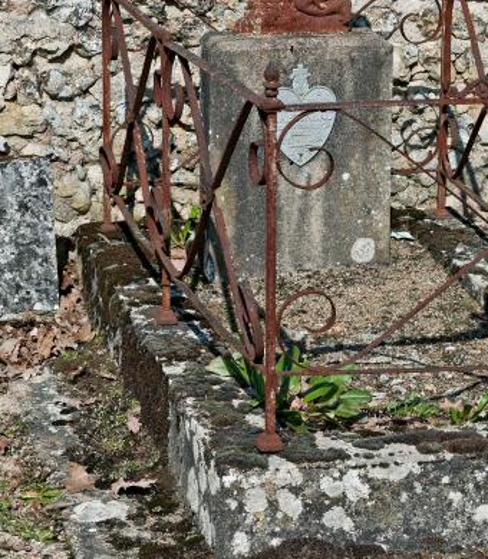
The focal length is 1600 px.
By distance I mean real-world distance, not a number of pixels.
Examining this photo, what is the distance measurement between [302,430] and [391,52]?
188 centimetres

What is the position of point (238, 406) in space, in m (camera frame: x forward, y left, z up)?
(5.02, 0.02, -0.40)

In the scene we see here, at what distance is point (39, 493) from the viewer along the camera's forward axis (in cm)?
524

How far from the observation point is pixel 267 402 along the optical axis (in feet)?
15.4

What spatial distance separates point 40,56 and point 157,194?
2.58 ft

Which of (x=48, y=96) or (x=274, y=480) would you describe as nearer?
(x=274, y=480)

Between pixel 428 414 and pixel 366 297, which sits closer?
pixel 428 414

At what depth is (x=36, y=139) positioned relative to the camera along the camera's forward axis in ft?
23.1

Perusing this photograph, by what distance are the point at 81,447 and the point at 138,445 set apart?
0.20 m

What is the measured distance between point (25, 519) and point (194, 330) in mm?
998

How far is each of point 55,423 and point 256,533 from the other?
1377mm

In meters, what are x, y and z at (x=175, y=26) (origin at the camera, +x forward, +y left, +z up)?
(7.02, 0.30, 1.11)

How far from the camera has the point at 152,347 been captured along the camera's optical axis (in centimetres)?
555

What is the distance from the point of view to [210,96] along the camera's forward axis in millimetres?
6088

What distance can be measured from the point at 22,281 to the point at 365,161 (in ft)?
4.90

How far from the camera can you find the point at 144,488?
17.0 ft

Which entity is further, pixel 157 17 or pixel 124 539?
pixel 157 17

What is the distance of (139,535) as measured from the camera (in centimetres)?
487

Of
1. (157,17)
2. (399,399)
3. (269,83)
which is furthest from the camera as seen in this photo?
(157,17)

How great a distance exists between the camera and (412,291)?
6.15m

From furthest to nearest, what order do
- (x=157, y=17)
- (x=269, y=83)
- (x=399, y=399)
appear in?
(x=157, y=17) → (x=399, y=399) → (x=269, y=83)

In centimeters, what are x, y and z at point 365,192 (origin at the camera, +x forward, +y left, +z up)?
(630, -48, 34)

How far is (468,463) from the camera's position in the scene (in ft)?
15.4
